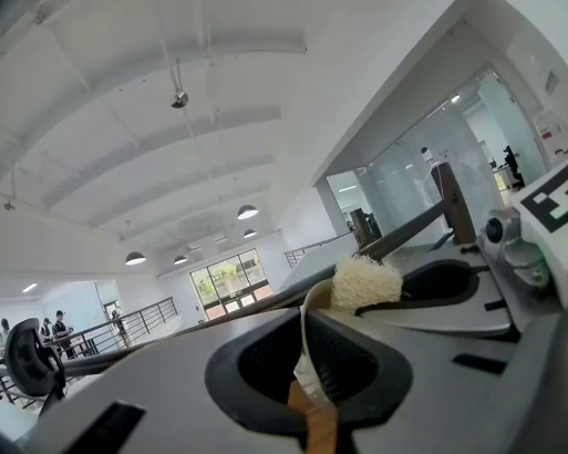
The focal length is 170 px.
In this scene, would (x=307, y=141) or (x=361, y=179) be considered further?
(x=361, y=179)

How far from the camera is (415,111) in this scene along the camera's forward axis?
2.110 metres

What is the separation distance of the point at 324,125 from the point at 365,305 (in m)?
2.688

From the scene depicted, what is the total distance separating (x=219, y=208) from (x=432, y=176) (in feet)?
19.926

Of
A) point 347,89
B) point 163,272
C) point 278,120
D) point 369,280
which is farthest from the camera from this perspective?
point 163,272

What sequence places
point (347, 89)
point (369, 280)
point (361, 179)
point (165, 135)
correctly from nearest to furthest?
1. point (369, 280)
2. point (347, 89)
3. point (165, 135)
4. point (361, 179)

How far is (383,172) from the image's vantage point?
3841 mm

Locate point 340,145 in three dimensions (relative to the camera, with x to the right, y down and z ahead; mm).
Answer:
(813, -1208, 2241)

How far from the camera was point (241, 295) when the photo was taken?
21.791 ft

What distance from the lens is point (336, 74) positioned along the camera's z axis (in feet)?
5.220

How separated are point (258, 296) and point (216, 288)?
1781 mm

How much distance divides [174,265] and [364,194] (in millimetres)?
7661

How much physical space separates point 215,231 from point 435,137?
7571 mm

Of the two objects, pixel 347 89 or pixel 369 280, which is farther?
pixel 347 89

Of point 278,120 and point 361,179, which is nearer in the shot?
point 278,120

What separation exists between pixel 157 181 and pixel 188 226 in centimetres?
264.0

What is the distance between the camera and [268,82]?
2403 millimetres

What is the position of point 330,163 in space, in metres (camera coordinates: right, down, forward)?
(0.798, -1.120, 2.753)

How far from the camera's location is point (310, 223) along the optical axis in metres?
4.608

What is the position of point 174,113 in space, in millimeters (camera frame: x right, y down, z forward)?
(-1913, -1925, 2319)

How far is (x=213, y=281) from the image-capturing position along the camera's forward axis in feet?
21.717

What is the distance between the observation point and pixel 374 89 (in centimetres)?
125.8

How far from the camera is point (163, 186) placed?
3.996 m
